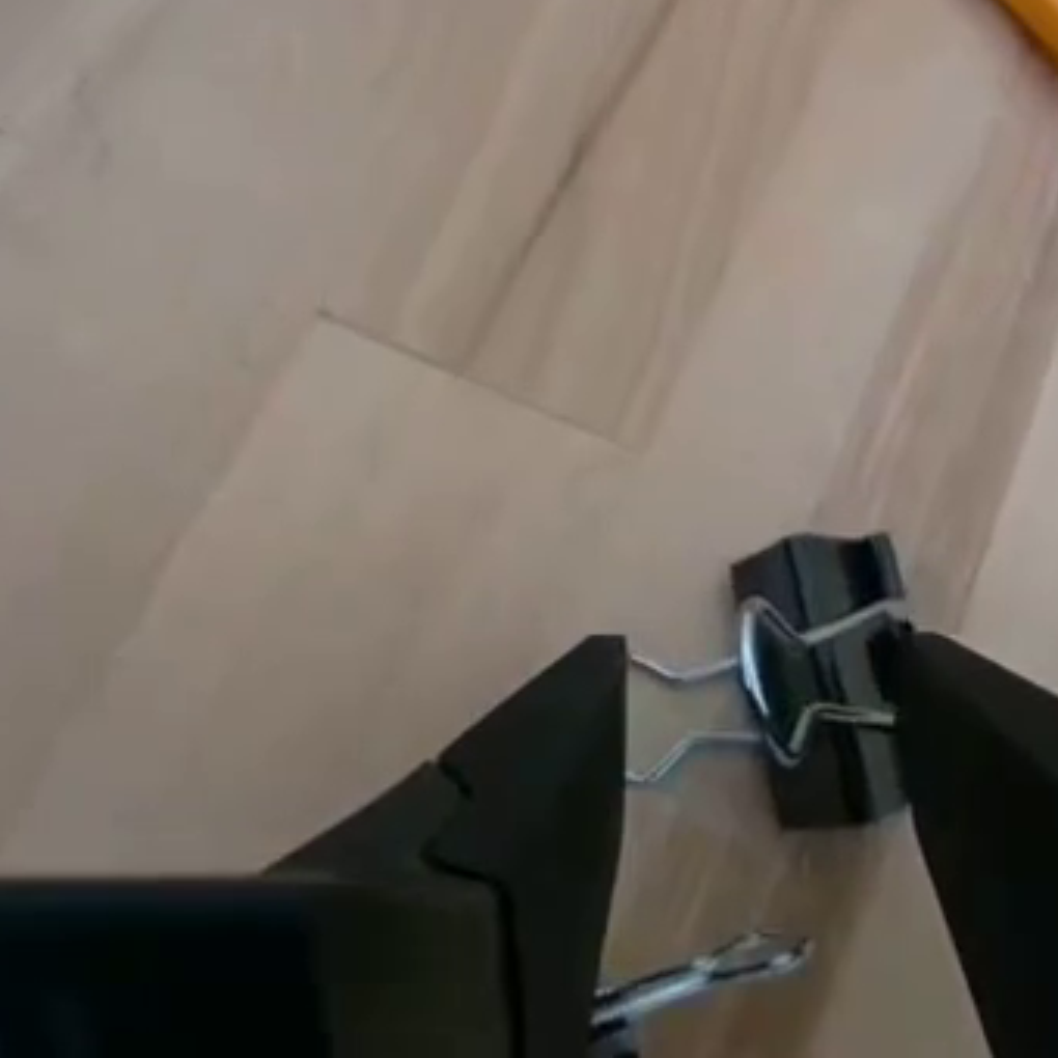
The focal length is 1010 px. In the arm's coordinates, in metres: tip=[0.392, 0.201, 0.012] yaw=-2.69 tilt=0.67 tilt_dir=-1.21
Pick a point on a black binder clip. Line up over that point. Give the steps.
Black binder clip: pixel (813, 701)
Where the gripper would land: (740, 689)
Gap right in the picture ~ 0.008 m
Gap up in the picture ~ -0.002 m
Picture right, in the arm's axes = (cos(yaw), sin(yaw)) = (cos(-2.69), sin(-2.69)) = (-0.900, -0.436)
Picture up, in the arm's axes = (-sin(yaw), cos(yaw)) = (0.436, -0.900)
Move = gap right * picture right + gap up * picture up = 0.008 * (-0.900, -0.436) + (-0.002) * (0.436, -0.900) = (-0.008, -0.002) m
Target = tip + move = (0.392, 0.201) + (-0.008, -0.002) = (0.384, 0.199) m
Distance to move = sqrt((-0.008)**2 + (-0.002)**2) = 0.008 m
Lined up to begin with (within 0.02 m)? 0.008 < 0.02, so yes
